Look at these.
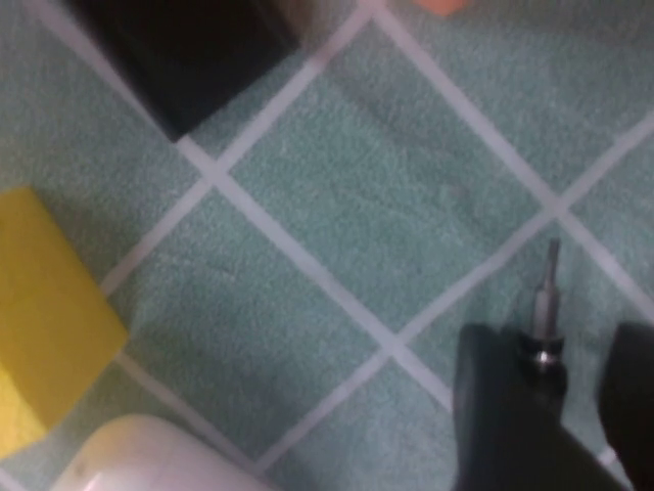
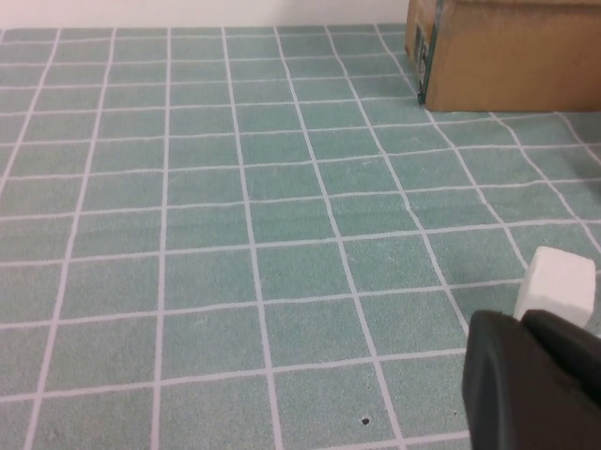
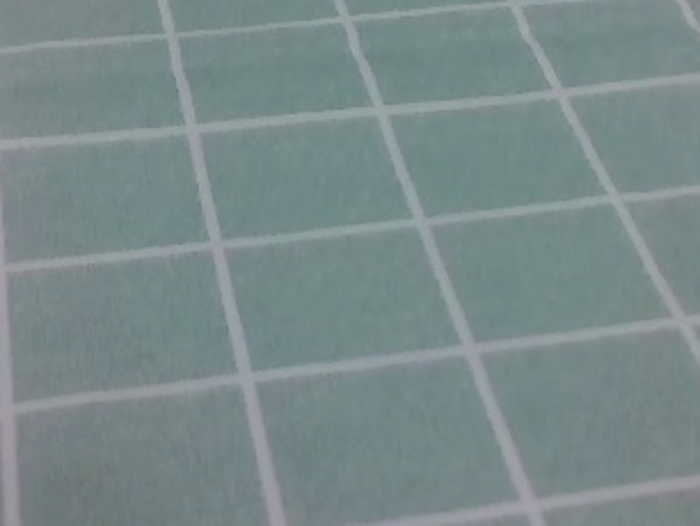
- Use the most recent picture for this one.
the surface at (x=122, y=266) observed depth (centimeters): 27.2
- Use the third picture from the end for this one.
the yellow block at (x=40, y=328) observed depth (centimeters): 11.4
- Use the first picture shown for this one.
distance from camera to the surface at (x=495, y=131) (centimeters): 12.5
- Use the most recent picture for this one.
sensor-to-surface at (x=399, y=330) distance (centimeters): 26.5
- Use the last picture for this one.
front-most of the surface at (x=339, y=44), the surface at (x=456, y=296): surface at (x=456, y=296)
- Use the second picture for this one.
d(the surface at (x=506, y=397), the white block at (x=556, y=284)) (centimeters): 19.7
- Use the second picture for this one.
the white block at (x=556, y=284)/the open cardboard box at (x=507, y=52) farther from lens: open cardboard box
